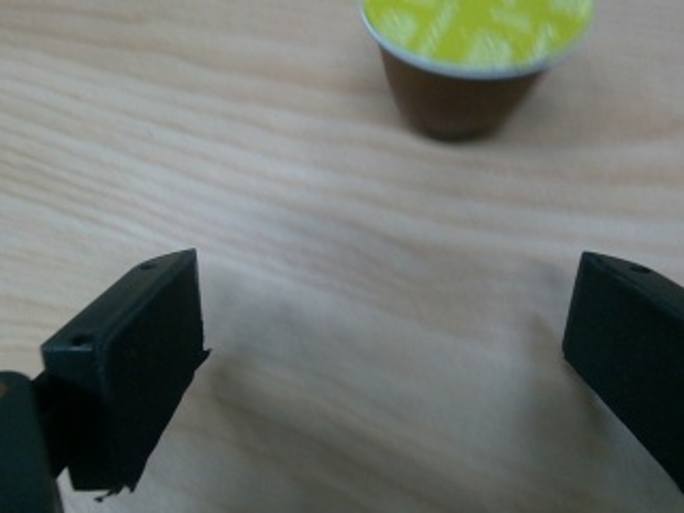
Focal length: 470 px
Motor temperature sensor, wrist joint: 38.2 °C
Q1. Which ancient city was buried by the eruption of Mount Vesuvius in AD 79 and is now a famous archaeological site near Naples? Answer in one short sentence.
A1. The city was Pompeii.

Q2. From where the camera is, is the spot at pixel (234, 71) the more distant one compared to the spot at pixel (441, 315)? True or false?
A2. True

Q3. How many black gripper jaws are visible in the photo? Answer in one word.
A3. Two

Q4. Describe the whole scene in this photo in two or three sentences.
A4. A small brown cup-shaped capsule with a yellow-green patterned lid stands on a light wood-grain surface. Black gripper jaws reach in from the left and right sides, with empty surface between them.

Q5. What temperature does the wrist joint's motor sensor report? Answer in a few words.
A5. 38.2 °C

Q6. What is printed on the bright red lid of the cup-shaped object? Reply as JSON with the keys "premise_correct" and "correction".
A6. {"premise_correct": false, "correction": "The lid is not red; it is yellow-green with a pale printed pattern."}

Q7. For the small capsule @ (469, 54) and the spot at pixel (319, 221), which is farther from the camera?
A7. The spot at pixel (319, 221)

